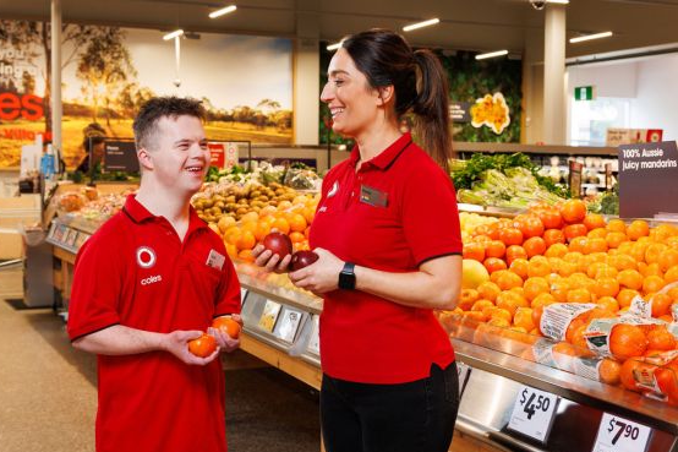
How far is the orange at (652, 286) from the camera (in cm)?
275.7
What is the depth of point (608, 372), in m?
1.998
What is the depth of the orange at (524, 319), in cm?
265.6
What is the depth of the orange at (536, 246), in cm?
336.3
